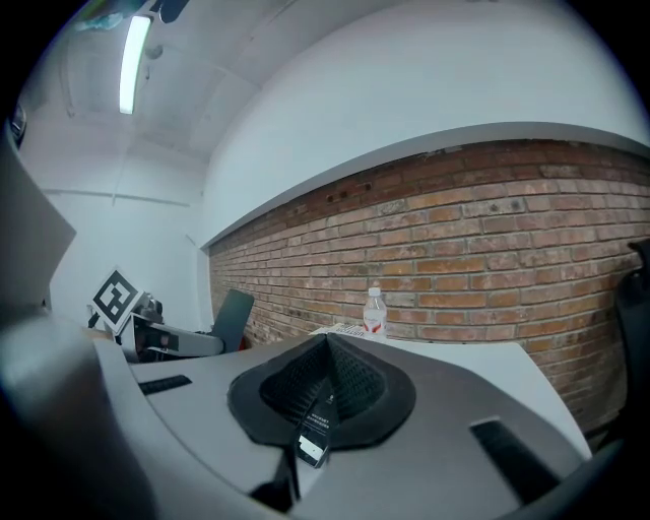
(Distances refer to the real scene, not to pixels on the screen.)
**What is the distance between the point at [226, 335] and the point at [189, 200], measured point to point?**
3044 mm

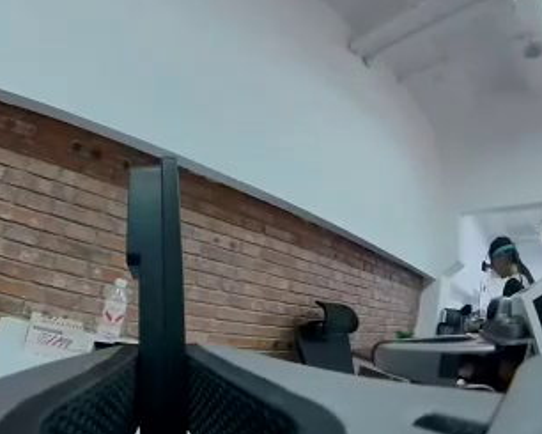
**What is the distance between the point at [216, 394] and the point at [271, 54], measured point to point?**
1478 mm

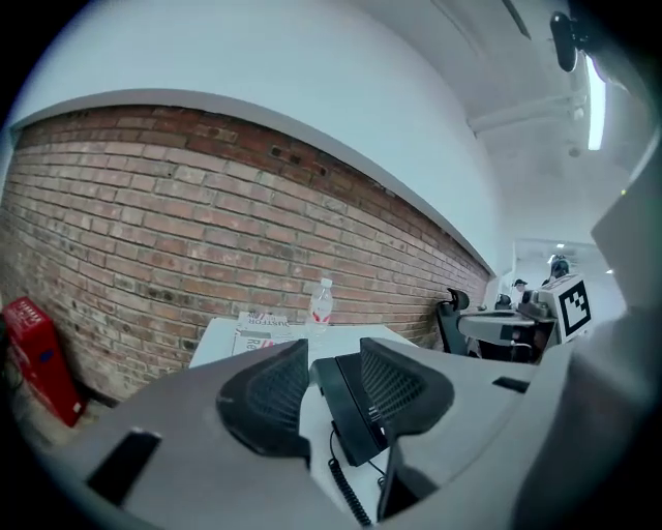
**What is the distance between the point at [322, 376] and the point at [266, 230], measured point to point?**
470 mm

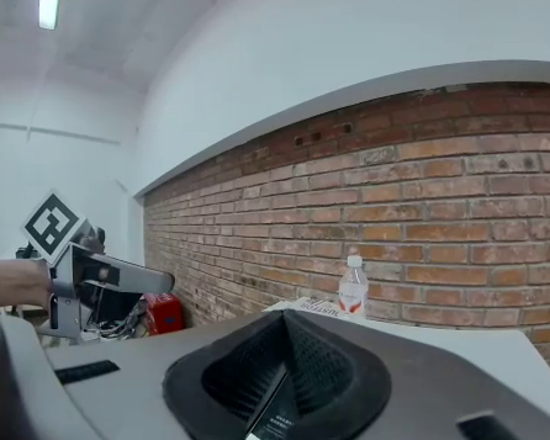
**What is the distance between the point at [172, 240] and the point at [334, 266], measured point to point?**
1378 mm

